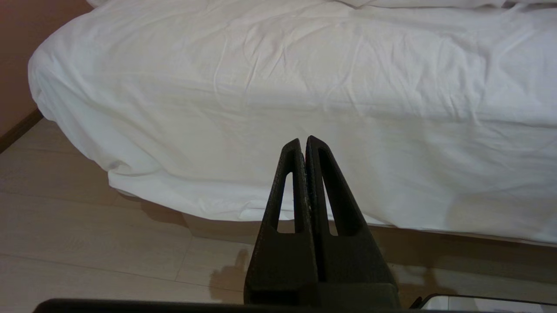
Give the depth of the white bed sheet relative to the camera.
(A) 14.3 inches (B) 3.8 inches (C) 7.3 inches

A

